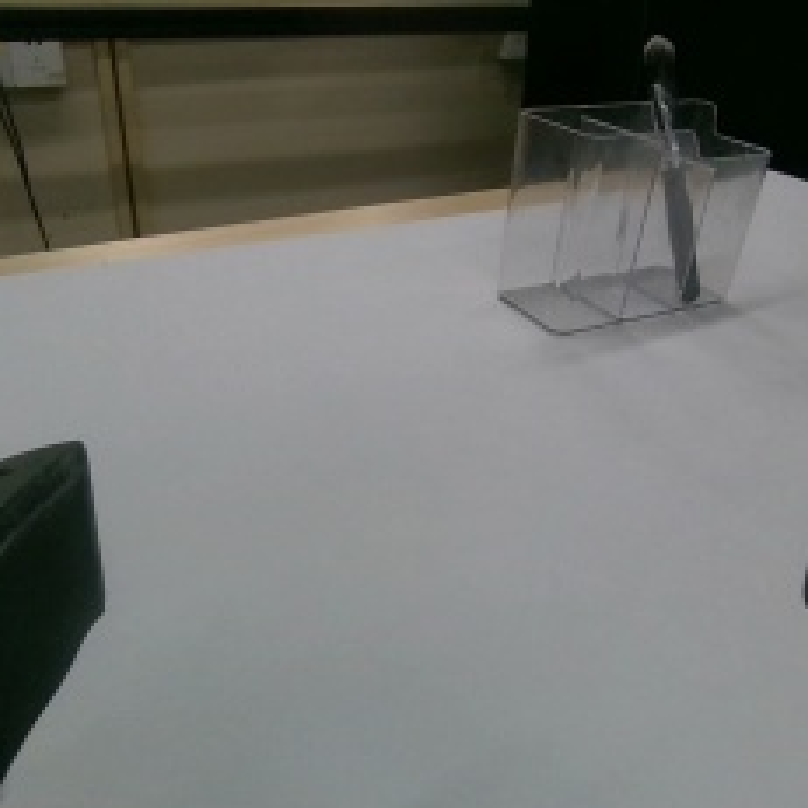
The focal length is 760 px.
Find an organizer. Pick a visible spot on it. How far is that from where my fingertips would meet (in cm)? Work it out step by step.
Where the fingertips would meet: at (444, 471), depth ≈ 11.4 cm
Organizer: at (610, 183), depth ≈ 35.2 cm
Ahead = object depth − fingertip depth = 35.2 − 11.4 = 23.8 cm
Right of the fingertips ≈ 9.8 cm
Down from the fingertips ≈ -11.8 cm
Total distance = √(ahead² + right² + down²) = √(23.8² + 9.8² + (-11.8)²) = 28.3 cm
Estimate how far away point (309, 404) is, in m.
0.33
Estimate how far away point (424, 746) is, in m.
0.19
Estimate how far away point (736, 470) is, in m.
0.30
